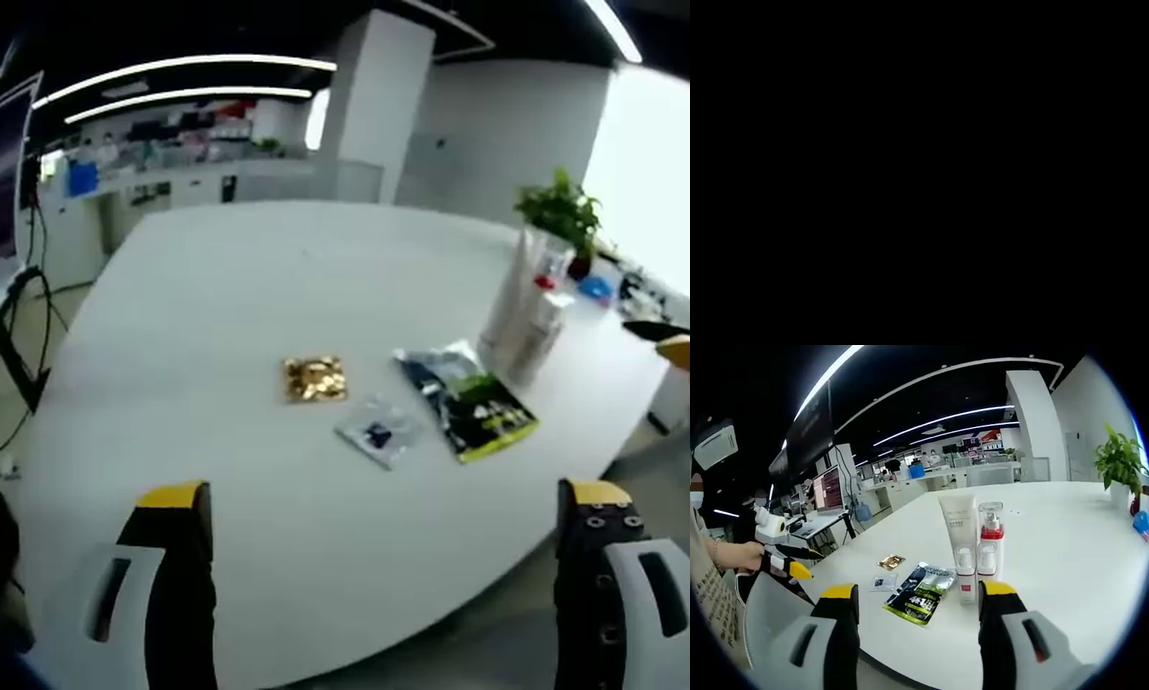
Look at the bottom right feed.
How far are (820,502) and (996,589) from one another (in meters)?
0.96

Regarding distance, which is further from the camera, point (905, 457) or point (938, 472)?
point (905, 457)

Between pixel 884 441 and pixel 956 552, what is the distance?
5.54 meters

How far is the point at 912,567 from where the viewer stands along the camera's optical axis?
389mm

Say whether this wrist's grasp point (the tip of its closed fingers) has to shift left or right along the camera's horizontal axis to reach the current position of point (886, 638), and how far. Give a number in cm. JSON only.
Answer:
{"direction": "left", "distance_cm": 6.7}

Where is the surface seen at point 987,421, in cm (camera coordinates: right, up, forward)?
(253.2, 345.7, 423.7)

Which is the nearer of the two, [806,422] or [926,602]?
[926,602]

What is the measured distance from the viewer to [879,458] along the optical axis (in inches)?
205.63

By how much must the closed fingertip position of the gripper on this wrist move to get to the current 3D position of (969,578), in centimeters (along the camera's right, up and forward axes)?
(6.5, -3.5, 7.5)

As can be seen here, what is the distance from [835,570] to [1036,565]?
0.59 m

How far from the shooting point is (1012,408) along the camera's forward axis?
312.2cm

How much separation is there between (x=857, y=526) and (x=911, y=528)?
9.897 feet

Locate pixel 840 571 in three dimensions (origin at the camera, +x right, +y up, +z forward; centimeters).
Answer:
(-26.2, -18.4, 43.7)

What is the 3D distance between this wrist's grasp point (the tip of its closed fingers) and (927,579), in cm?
21.4

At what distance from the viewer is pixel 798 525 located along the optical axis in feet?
2.20

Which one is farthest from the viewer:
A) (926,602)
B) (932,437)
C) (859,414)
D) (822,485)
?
(932,437)

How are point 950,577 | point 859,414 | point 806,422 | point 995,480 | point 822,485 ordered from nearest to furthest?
point 950,577, point 806,422, point 822,485, point 995,480, point 859,414

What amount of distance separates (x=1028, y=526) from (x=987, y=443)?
5.25 m

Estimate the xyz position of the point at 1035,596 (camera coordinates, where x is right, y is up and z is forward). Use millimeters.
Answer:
(214, -144, 184)

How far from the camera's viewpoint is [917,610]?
24.7 cm

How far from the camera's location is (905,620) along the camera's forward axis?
0.23 m

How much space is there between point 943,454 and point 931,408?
5.823 feet

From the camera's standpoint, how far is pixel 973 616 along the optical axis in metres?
0.20

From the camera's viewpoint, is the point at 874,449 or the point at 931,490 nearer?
the point at 931,490

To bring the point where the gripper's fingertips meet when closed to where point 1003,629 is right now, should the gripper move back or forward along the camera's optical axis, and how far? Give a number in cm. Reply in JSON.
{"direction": "back", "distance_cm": 8.3}

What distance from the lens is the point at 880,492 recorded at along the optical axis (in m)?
3.99

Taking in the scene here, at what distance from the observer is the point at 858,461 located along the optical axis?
202.27 inches
